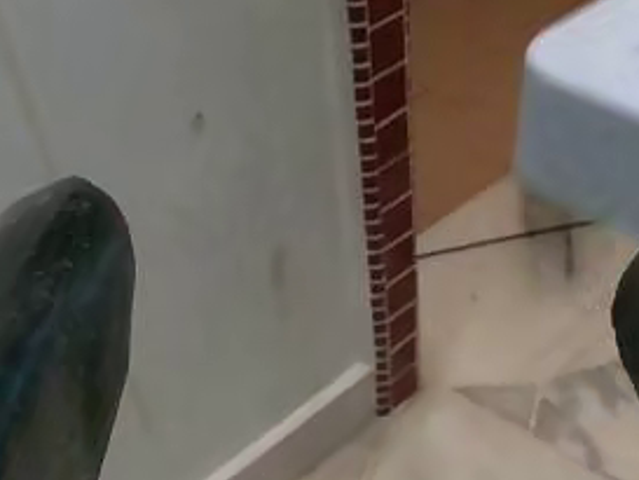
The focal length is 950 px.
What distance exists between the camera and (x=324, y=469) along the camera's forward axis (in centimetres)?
103.9

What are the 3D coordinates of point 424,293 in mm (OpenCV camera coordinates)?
(138, 69, 1233)

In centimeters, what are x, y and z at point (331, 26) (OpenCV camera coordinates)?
(1.0, -18.5, 81.2)

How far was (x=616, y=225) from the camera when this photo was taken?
28.7 cm

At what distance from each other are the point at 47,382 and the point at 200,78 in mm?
695

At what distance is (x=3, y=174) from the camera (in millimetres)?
651

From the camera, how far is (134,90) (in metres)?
0.705

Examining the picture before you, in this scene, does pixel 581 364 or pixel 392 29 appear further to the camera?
pixel 581 364

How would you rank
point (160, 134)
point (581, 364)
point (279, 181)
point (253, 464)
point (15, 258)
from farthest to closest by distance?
point (581, 364) > point (253, 464) > point (279, 181) > point (160, 134) > point (15, 258)

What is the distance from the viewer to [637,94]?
268mm

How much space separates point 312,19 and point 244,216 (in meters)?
0.180

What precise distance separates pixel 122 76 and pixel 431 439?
0.570 metres

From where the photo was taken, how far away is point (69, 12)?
63.8 centimetres

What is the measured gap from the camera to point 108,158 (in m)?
0.715

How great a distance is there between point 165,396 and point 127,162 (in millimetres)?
237

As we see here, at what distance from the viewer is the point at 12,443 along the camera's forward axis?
6.4 cm

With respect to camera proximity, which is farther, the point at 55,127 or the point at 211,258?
the point at 211,258

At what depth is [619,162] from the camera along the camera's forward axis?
27.6 cm

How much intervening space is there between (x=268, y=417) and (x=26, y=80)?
0.465 metres

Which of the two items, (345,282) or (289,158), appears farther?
(345,282)

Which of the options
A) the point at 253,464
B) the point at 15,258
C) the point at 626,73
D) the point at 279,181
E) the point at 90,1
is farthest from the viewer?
the point at 253,464

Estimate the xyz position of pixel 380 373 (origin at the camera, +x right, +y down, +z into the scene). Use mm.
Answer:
(68, 147, 1050)
